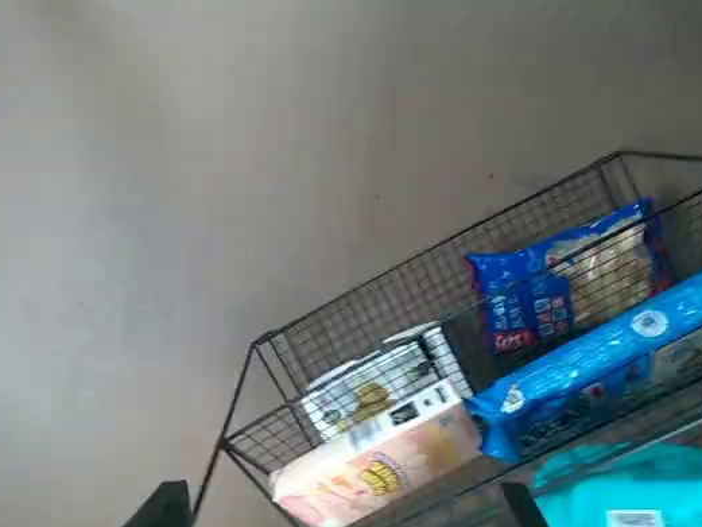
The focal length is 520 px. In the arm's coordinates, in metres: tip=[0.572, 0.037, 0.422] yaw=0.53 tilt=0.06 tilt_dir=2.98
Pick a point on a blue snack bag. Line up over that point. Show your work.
Blue snack bag: pixel (557, 282)
Where the gripper would land: (386, 323)
Gap right in the image ≈ 0.163 m
Gap up in the image ≈ 0.046 m
Image right, in the arm's axes = (cos(yaw), sin(yaw)) = (cos(0.53), sin(0.53)) = (0.863, 0.506)
Image up, in the arm's axes = (-sin(yaw), cos(yaw)) = (-0.506, 0.863)
Move = gap right × image right + gap up × image up = 0.163 × (0.863, 0.506) + 0.046 × (-0.506, 0.863) = (0.117, 0.122) m
New position = tip + move = (0.572, 0.037) + (0.117, 0.122) = (0.689, 0.159) m
Distance to move = √(0.117² + 0.122²) = 0.169 m
Lined up before moving (within 0.02 m)? 0.169 ≥ 0.02, so no
